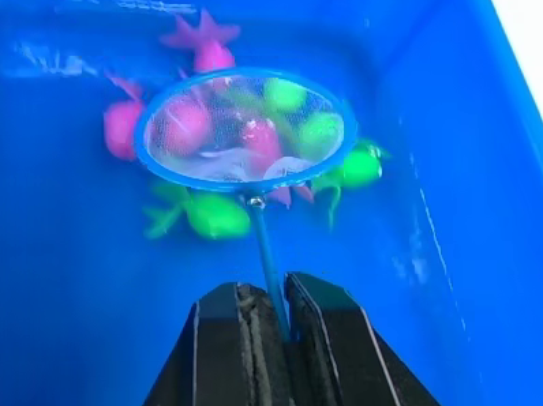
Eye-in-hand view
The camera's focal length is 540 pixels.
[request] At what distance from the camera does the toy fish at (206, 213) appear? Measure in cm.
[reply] 18.9
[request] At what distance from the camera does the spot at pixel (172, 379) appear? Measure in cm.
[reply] 6.5
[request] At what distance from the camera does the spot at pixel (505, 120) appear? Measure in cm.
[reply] 19.8
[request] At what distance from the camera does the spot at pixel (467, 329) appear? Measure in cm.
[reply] 21.0
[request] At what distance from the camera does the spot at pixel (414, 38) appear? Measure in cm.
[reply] 23.9
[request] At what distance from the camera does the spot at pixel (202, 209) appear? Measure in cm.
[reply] 19.0
